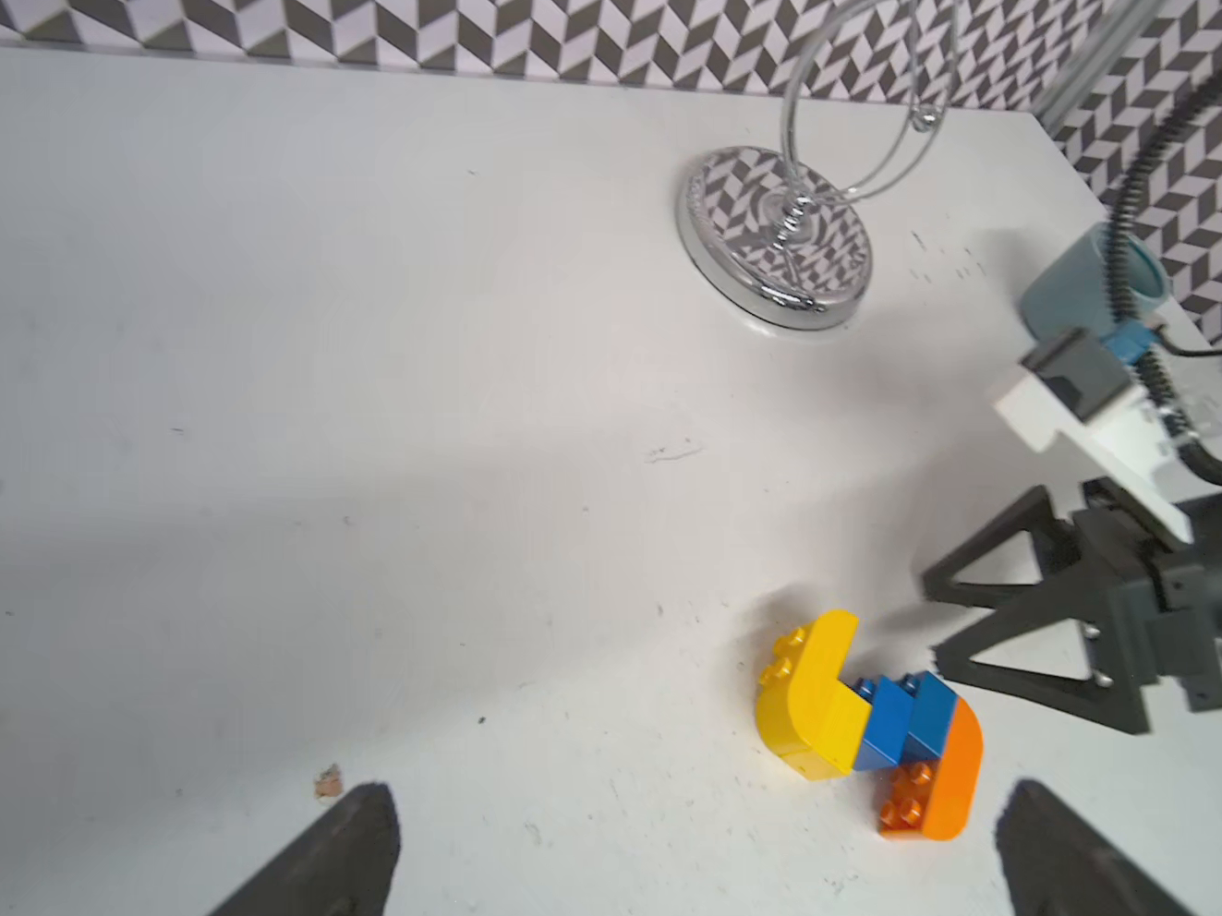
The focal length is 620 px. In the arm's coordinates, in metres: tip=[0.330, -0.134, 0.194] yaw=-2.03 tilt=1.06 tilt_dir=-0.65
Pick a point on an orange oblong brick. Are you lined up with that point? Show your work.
Orange oblong brick: pixel (928, 803)
Where the gripper would land, going straight down: (506, 831)
Gap right in the picture ≈ 0.175 m
Gap up in the picture ≈ 0.011 m
Picture right, in the arm's axes = (cos(yaw), sin(yaw)) = (cos(-2.03), sin(-2.03)) = (-0.443, -0.896)
Picture up, in the arm's axes = (-sin(yaw), cos(yaw)) = (0.896, -0.443)
Move = gap right × picture right + gap up × picture up = 0.175 × (-0.443, -0.896) + 0.011 × (0.896, -0.443) = (-0.068, -0.162) m
Goal = tip + move = (0.330, -0.134) + (-0.068, -0.162) = (0.262, -0.296) m
Distance to move = √((-0.068)² + (-0.162)²) = 0.176 m
Lined up (within 0.02 m)? 0.176 ≥ 0.02, so no
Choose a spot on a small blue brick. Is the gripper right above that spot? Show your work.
Small blue brick: pixel (891, 703)
Where the gripper would land, going straight down: (506, 831)
Gap right in the picture ≈ 0.160 m
Gap up in the picture ≈ 0.047 m
Picture right, in the arm's axes = (cos(yaw), sin(yaw)) = (cos(-2.03), sin(-2.03)) = (-0.443, -0.896)
Picture up, in the arm's axes = (-sin(yaw), cos(yaw)) = (0.896, -0.443)
Move = gap right × picture right + gap up × picture up = 0.160 × (-0.443, -0.896) + 0.047 × (0.896, -0.443) = (-0.029, -0.164) m
Goal = tip + move = (0.330, -0.134) + (-0.029, -0.164) = (0.301, -0.298) m
Distance to move = √((-0.029)² + (-0.164)²) = 0.167 m
Lined up (within 0.02 m)? 0.167 ≥ 0.02, so no
